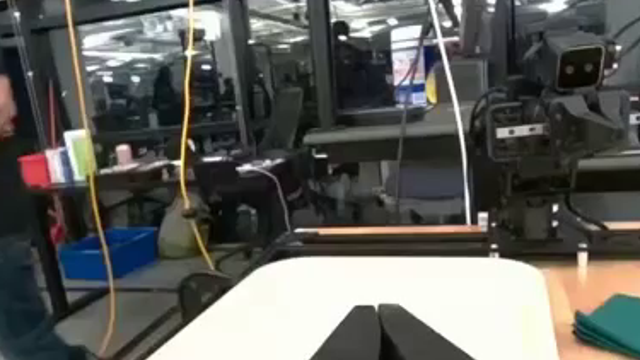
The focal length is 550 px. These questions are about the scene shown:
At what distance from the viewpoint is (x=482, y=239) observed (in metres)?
0.787

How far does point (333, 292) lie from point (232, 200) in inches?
73.92

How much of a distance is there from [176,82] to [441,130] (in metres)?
3.071

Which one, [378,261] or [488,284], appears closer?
[488,284]

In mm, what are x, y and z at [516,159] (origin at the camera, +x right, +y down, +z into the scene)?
(210, -21, 601)

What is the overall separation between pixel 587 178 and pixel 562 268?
0.409 m

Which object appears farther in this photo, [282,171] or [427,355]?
[282,171]

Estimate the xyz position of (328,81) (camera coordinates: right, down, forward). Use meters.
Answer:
(0.017, -0.206, 1.197)

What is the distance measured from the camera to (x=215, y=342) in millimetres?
561

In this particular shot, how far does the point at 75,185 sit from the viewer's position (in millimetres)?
2313

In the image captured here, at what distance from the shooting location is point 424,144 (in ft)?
3.602

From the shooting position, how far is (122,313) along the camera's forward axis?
283.5cm

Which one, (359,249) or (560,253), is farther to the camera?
(359,249)

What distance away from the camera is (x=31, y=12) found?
12.341 ft

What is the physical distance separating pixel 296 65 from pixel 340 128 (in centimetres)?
242.8

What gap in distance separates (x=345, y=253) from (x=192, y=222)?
1.437 meters

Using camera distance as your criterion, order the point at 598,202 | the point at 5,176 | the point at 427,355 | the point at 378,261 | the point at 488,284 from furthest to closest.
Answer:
the point at 5,176 > the point at 598,202 > the point at 378,261 > the point at 488,284 > the point at 427,355

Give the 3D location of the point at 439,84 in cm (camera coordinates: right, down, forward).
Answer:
(30.0, -23.7, 142.8)

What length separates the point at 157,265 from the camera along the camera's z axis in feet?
11.528

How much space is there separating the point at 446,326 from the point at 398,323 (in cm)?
49.0

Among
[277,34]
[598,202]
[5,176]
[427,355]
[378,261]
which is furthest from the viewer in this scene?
[277,34]

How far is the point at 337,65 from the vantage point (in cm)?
120.6

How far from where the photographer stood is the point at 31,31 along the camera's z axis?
378.2 centimetres
